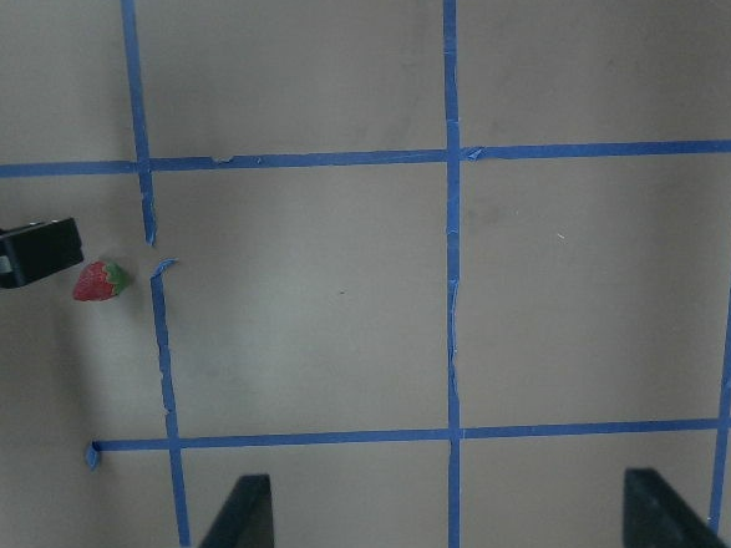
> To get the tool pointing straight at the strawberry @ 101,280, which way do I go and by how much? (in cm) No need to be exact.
25 cm left; 2 cm up
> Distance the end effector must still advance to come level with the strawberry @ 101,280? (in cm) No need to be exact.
29 cm
